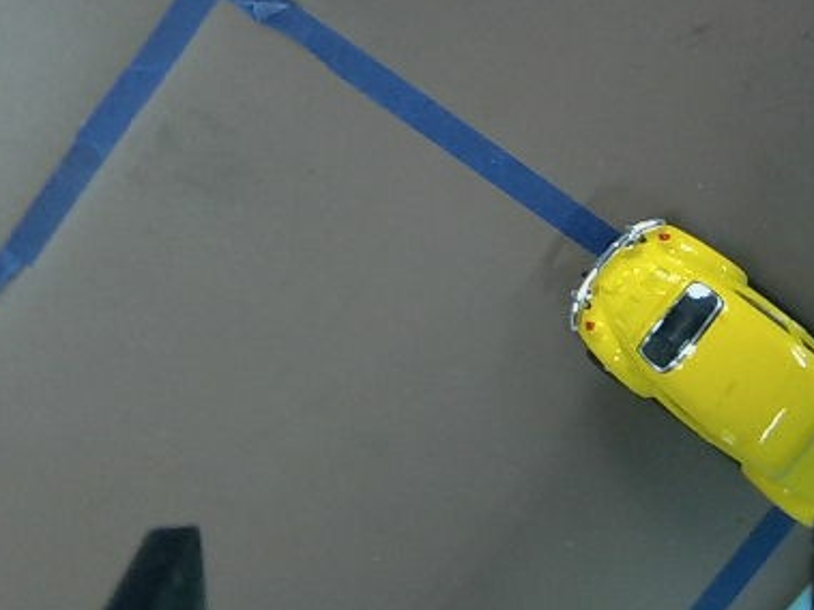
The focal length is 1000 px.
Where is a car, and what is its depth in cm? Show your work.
Pixel: (669, 316)
Edge pixels: (695, 430), (786, 313)
Span in the image = √((786 - 695)² + (430 - 313)²) = 148 px
Real span ≈ 3.8 cm
Depth = focal length × real span / span in the image = 1000 × 3.8 / 148 = 25.7 cm
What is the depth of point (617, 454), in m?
0.286
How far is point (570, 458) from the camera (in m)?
0.286
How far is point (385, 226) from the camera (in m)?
0.268
